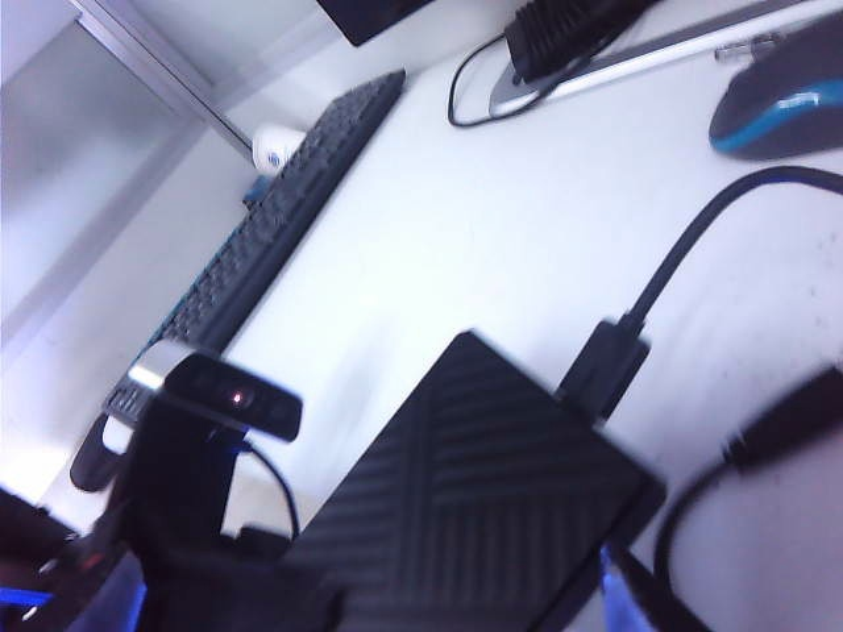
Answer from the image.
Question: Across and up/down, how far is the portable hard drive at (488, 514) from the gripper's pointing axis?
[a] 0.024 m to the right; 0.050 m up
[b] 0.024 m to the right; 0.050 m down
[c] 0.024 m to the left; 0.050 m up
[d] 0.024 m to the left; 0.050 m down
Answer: b

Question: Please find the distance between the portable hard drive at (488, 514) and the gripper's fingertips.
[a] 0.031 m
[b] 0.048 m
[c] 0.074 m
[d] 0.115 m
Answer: c

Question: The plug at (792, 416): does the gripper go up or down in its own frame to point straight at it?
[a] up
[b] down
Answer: b

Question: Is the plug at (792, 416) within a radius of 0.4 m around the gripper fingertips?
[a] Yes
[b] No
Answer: a

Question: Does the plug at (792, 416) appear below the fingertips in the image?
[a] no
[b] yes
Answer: a

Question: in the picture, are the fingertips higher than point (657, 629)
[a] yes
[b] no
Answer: a

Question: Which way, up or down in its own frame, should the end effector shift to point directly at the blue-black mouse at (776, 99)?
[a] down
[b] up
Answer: b

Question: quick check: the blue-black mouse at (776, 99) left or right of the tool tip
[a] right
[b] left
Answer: a

